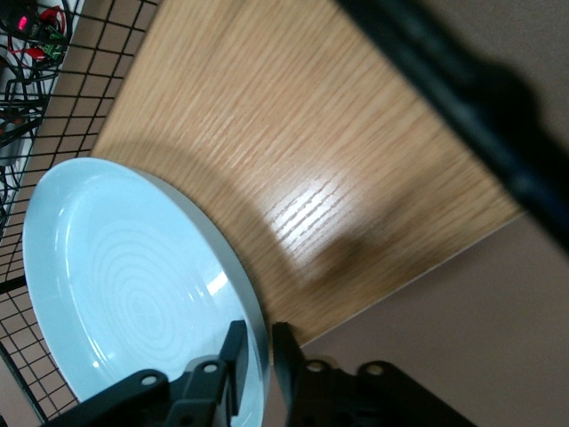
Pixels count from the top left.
left or right of the jaws: the plate @ (139,286)
left

Along the direction of approach, how far does the plate @ (139,286) lie ahead of the tips?
roughly 3 centimeters

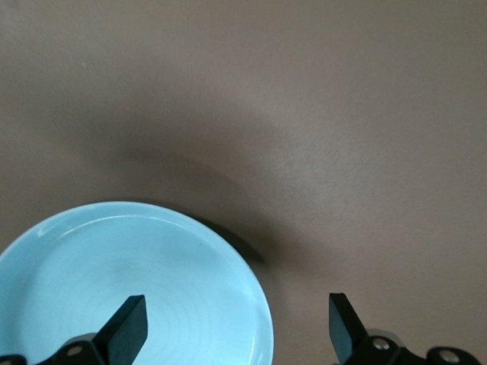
left or right of the jaws: the plate @ (70,271)
left

Along the direction of approach, how far does the plate @ (70,271) lie ahead of the tips?
roughly 4 centimeters

